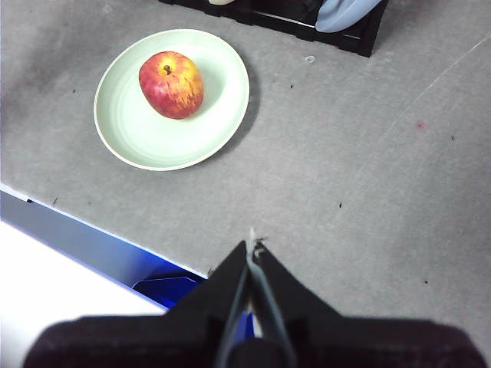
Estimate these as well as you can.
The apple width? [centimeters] 6.8
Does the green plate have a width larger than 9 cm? Yes.
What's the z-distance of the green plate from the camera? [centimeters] 43.9
